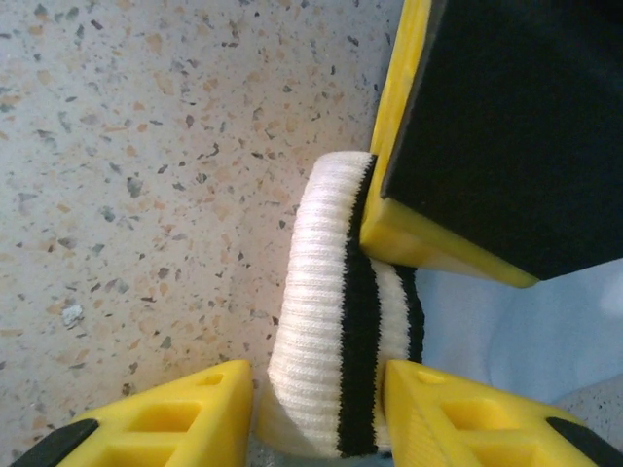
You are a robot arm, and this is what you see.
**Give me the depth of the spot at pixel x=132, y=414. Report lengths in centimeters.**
6.6 centimetres

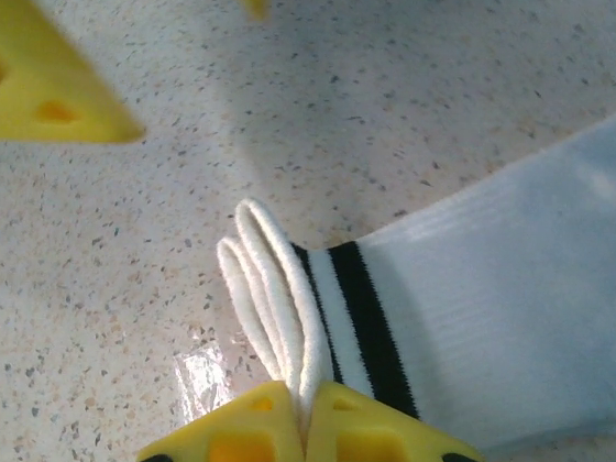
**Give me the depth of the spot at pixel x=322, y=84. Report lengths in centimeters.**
18.8 centimetres

